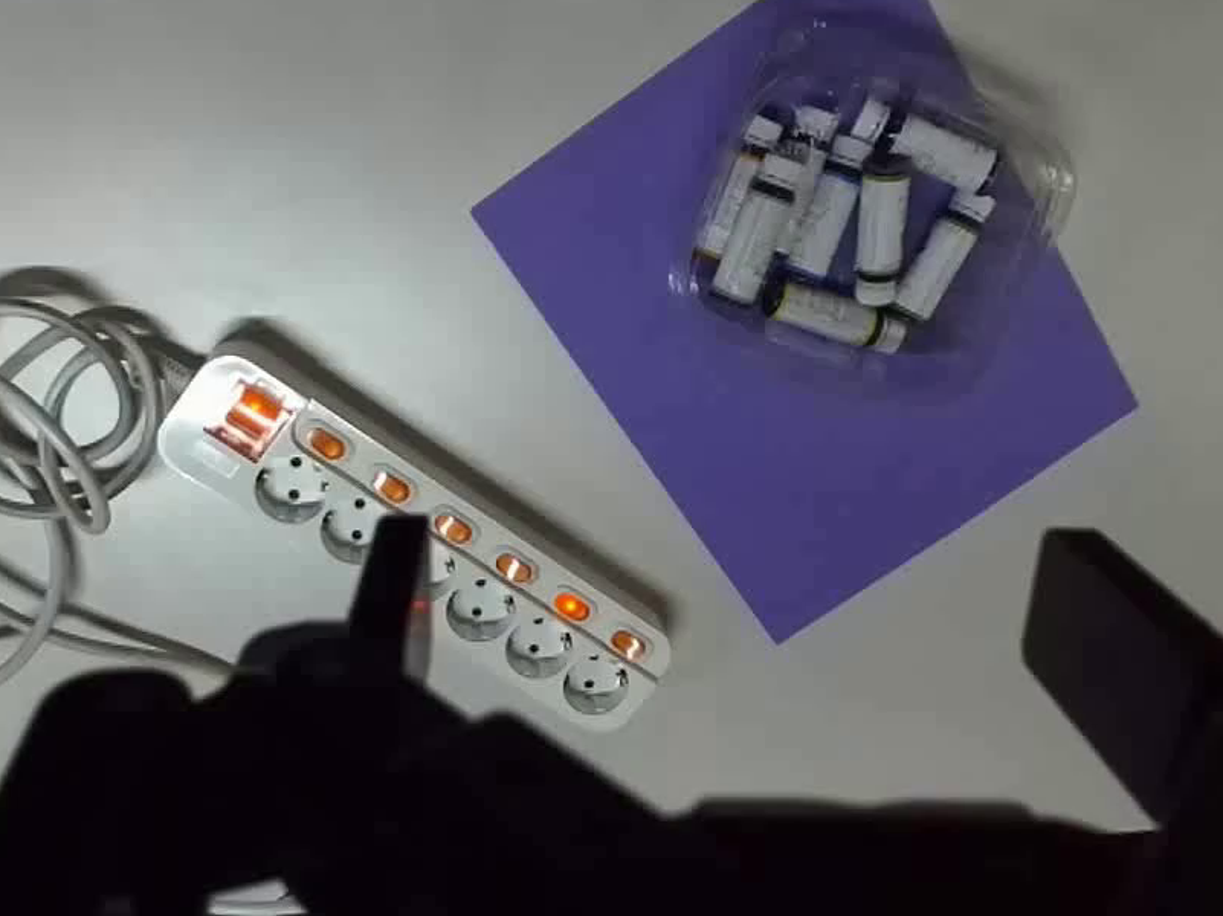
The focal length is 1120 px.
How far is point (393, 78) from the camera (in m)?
0.570
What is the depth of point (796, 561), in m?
0.680
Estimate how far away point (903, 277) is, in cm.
60.6
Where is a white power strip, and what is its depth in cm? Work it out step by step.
Location: (266, 440)
Endpoints: (191, 382), (646, 696)
Size in pixels = sqrt((646 - 191)^2 + (696 - 382)^2) = 553 px
Actual size: about 31.3 cm
Depth = focal length * actual size / size in pixels = 1120 * 31.3 / 553 = 63.4 cm
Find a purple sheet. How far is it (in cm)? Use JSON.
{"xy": [822, 478], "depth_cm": 66.5}
